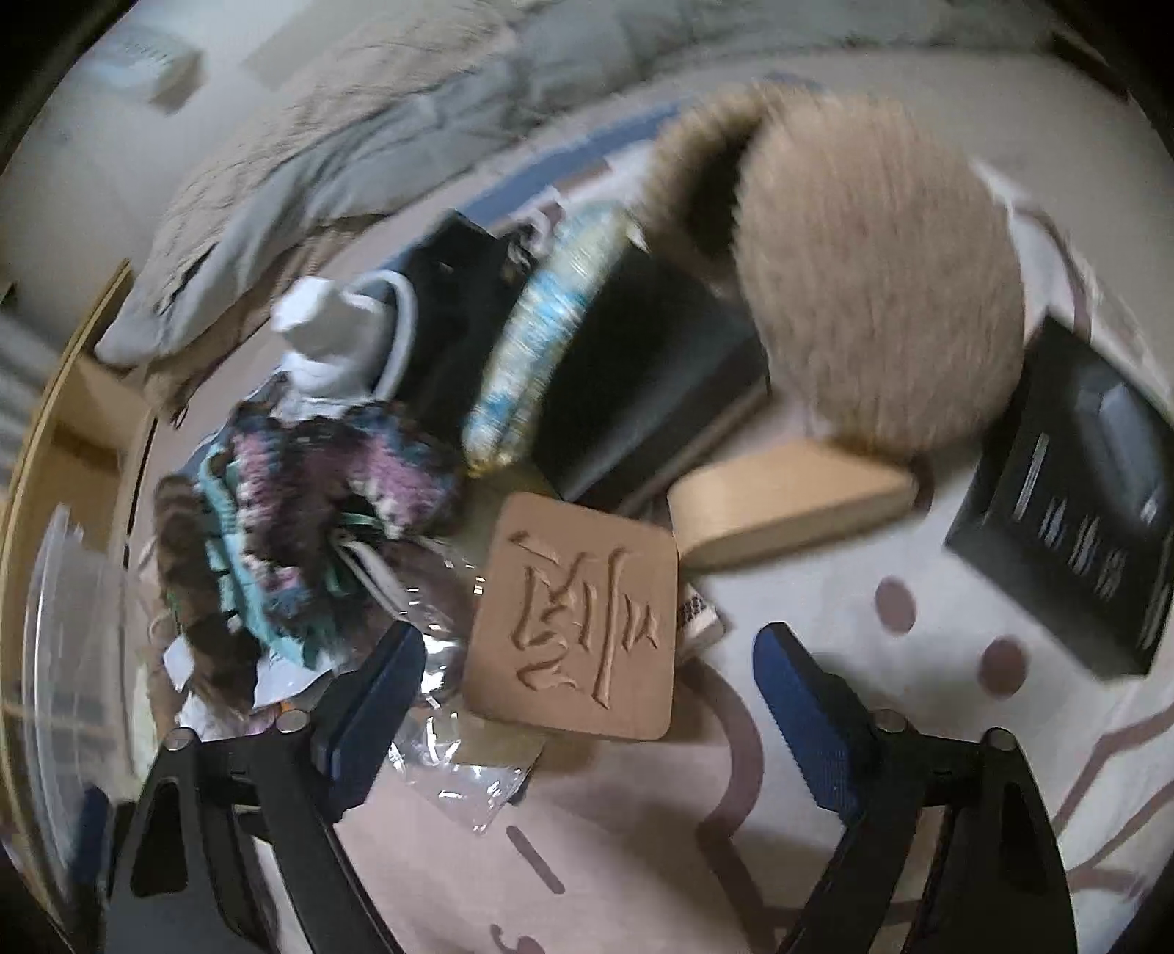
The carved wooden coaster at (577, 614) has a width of 5.7 centimetres.
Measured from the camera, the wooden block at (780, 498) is 12.2 centimetres away.
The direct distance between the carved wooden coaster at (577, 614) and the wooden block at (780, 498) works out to 6.7 centimetres.
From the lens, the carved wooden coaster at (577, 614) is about 12.5 centimetres away.
